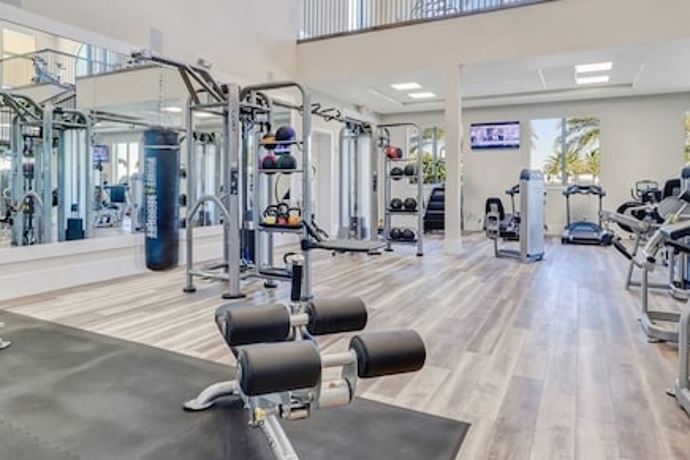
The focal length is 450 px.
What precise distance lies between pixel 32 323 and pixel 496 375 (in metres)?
3.32

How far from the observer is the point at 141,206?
5414mm

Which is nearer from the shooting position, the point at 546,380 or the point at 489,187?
the point at 546,380

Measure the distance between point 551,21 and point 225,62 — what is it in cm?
489

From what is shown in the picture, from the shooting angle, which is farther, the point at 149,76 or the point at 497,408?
the point at 149,76

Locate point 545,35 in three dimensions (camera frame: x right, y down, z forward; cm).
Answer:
(295, -292, 669)

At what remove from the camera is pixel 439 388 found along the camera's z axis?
2.50m

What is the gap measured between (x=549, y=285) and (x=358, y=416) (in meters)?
3.77

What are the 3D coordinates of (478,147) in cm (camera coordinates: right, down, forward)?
(322, -204, 1108)

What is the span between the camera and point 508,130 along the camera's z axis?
1073cm

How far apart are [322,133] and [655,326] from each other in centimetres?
711

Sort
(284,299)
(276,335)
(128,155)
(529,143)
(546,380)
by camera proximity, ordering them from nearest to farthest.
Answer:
(276,335), (546,380), (284,299), (128,155), (529,143)

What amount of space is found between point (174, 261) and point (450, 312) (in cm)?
339

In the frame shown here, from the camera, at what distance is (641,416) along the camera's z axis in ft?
7.47

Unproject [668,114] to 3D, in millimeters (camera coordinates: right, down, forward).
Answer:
(6741, -2467, 9800)

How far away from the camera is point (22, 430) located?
191 cm

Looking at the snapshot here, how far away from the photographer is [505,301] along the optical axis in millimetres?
4459

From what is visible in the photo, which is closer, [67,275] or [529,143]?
[67,275]

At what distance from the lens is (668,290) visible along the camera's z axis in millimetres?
4934

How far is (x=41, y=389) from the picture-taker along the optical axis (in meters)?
2.28

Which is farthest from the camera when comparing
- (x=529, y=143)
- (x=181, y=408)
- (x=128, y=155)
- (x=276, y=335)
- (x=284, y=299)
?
(x=529, y=143)

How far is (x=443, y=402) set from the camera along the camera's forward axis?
234 cm

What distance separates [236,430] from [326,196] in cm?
825
